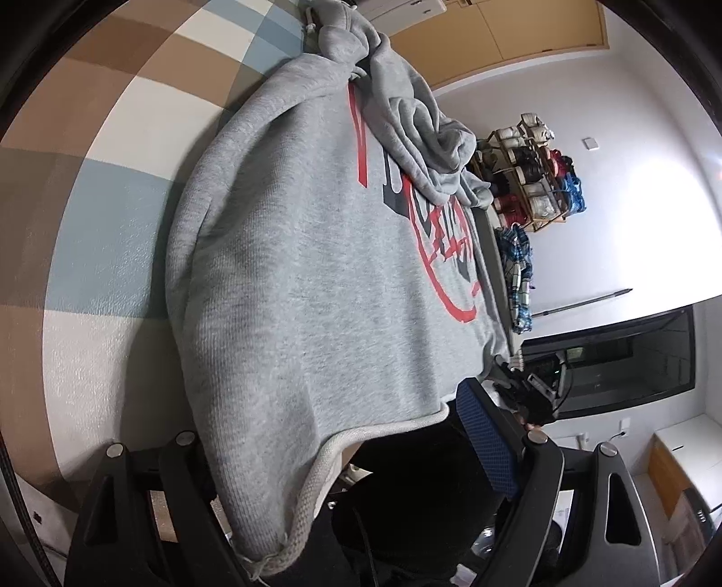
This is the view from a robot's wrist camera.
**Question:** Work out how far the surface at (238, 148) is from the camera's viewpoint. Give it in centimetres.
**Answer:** 11.5 cm.

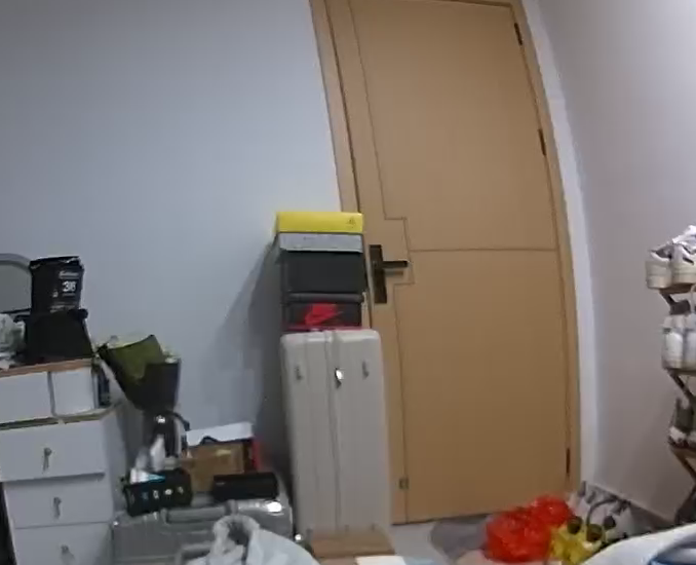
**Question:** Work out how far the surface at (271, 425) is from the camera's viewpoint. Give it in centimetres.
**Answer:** 223.7 cm.

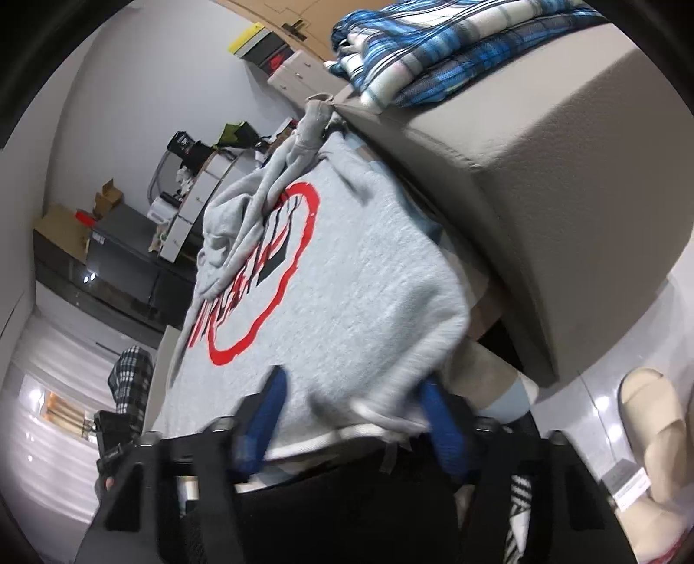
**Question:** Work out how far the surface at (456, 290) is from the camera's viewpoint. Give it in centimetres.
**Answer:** 10.9 cm.

